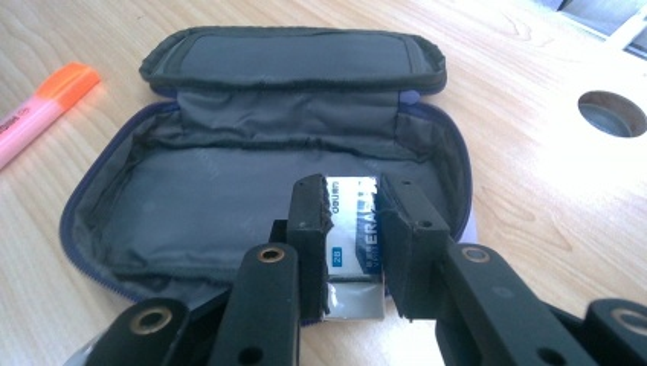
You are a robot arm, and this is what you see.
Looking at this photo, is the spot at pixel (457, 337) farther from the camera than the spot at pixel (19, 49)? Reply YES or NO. NO
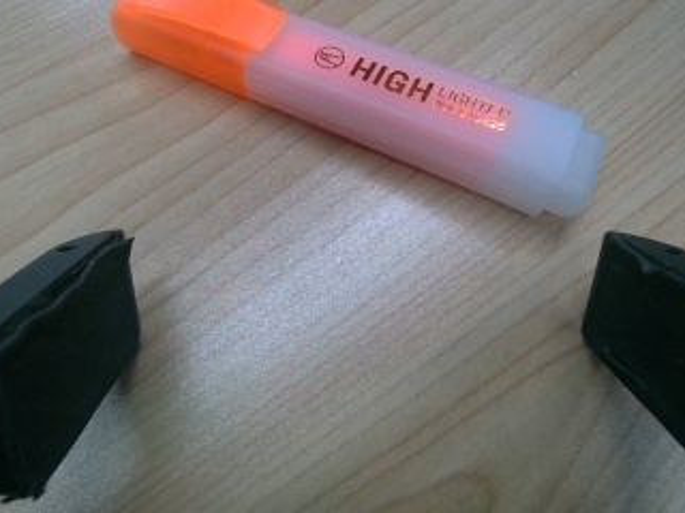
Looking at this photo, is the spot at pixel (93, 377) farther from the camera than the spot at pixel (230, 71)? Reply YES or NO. NO
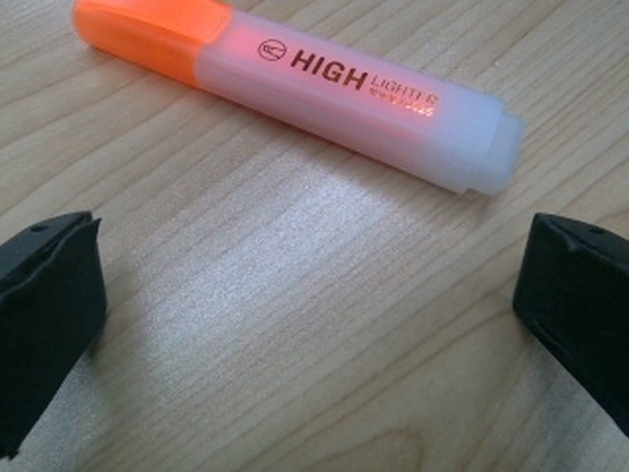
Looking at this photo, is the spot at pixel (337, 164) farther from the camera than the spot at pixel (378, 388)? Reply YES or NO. YES
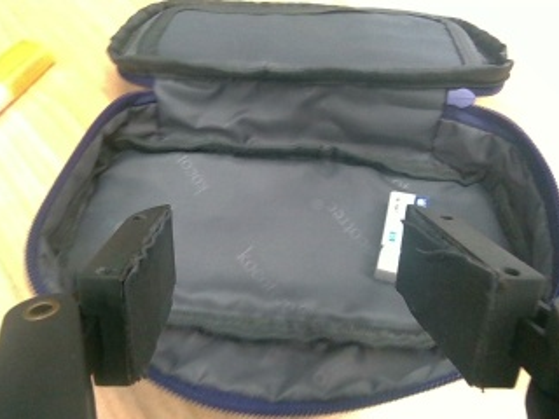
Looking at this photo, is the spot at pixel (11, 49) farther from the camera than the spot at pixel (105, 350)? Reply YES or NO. YES
